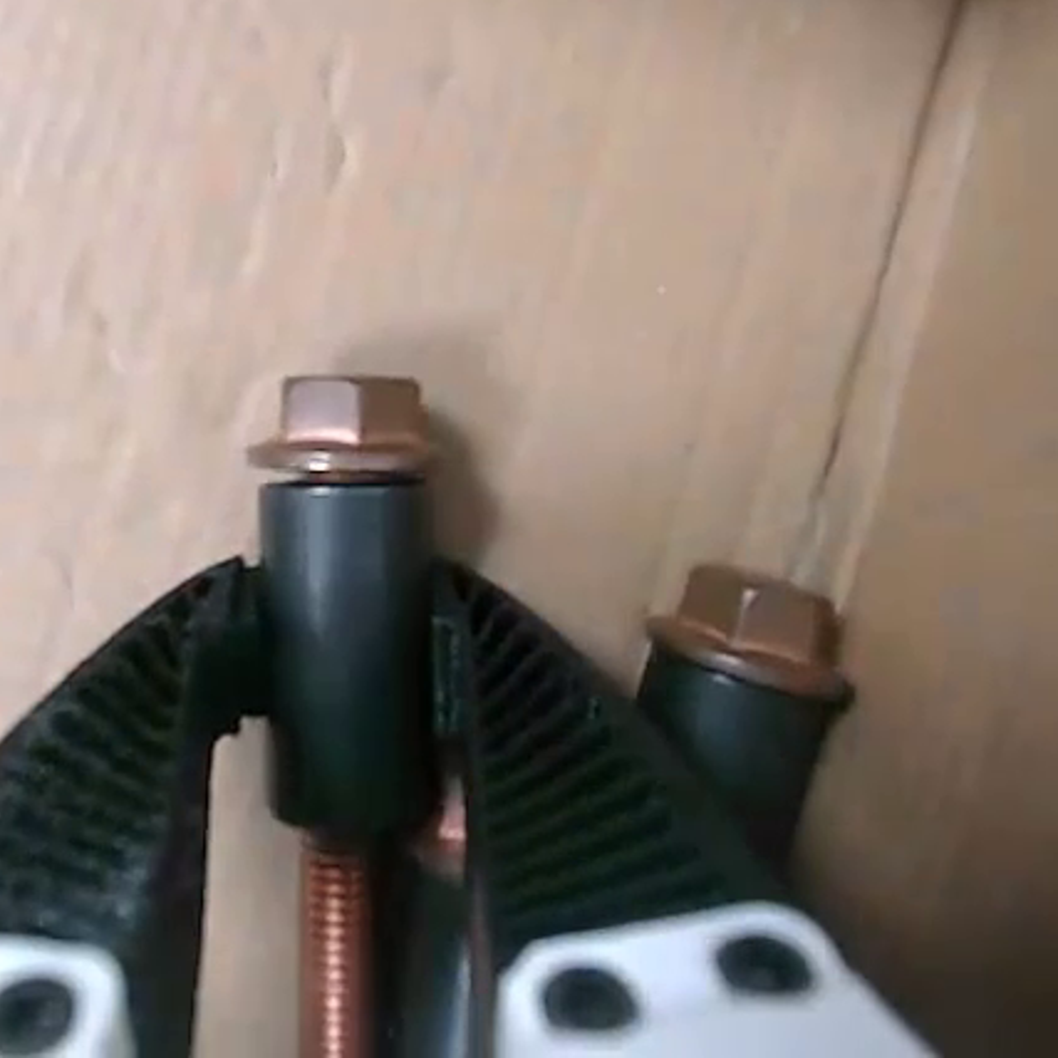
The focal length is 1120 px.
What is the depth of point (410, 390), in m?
0.112
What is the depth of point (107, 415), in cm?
12.6
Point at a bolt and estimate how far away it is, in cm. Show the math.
Position in the image: (751, 625)
Endpoints: (742, 676), (770, 576)
Apparent size = √((770 - 742)² + (676 - 576)²) = 104 px
Real size ≈ 1.1 cm
Depth = focal length · real size / apparent size = 1120 · 1.1 / 104 = 11.8 cm
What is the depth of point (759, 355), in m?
0.127
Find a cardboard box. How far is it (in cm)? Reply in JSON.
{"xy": [771, 251], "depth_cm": 12.7}
